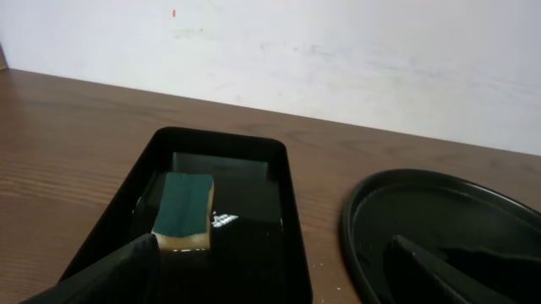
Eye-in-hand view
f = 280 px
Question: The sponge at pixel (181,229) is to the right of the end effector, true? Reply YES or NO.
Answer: NO.

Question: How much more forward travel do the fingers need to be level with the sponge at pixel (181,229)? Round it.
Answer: Around 14 cm.

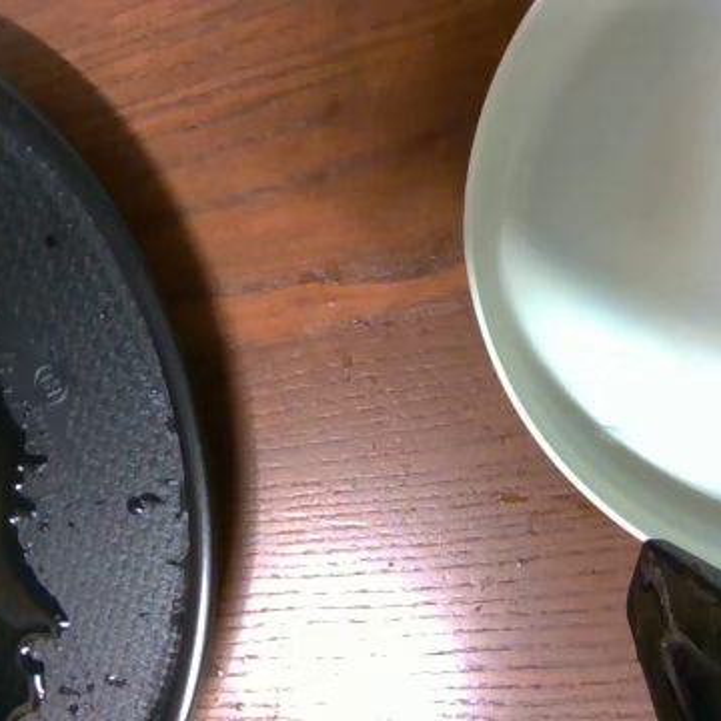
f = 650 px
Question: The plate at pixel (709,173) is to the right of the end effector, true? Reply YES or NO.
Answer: YES.

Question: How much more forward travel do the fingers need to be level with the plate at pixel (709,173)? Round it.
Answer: Around 10 cm.

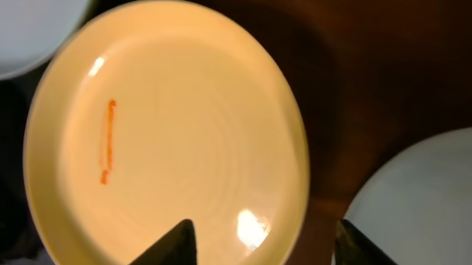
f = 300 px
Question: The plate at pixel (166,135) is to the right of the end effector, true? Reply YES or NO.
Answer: NO.

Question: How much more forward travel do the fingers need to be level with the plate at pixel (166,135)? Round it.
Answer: Around 10 cm.

